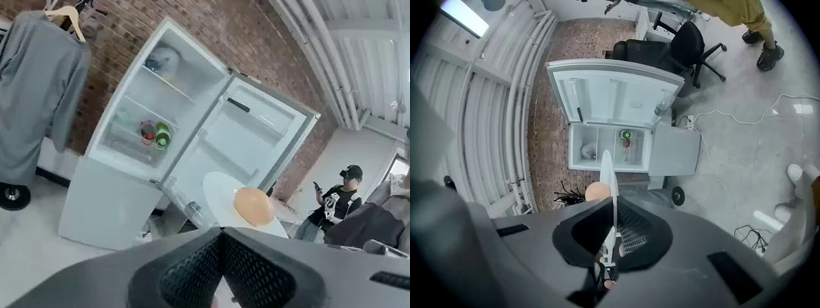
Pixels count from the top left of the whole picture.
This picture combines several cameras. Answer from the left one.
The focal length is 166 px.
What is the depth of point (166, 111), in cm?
123.9
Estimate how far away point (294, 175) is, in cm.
263.2
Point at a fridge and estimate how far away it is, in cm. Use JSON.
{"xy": [148, 129], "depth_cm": 95.5}
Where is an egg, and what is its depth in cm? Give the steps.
Location: (252, 206)
Edge pixels: (237, 189), (270, 222)
Size in the image = √((270 − 237)² + (222 − 189)²) = 47 px
True size ≈ 5.8 cm
Distance from the camera = focal length × true size / size in the image = 166 × 5.8 / 47 = 20.5 cm
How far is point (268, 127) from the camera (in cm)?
75.8
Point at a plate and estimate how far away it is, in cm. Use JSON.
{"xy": [217, 192], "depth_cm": 20.1}
